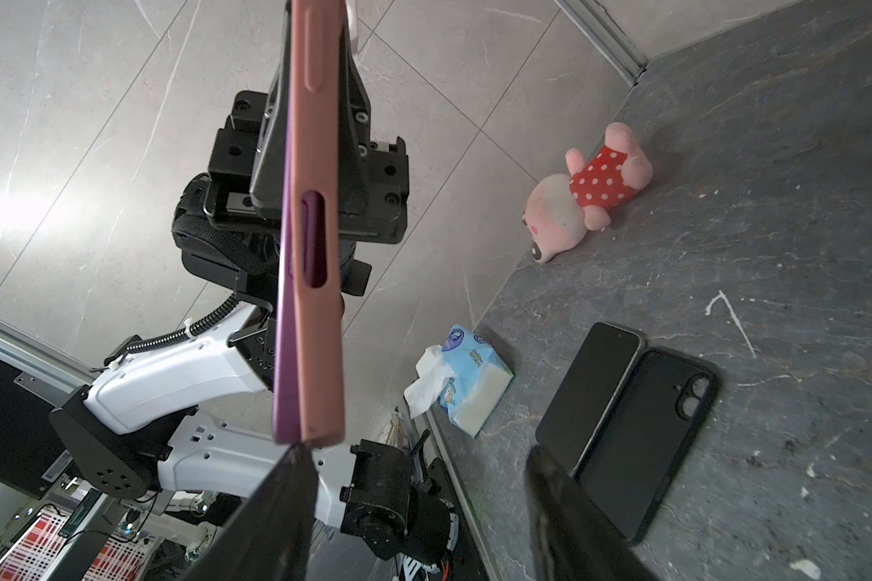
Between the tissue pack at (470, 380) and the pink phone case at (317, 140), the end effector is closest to the pink phone case.
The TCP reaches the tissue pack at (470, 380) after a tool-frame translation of 6.2 cm right, 29.6 cm down and 32.1 cm forward.
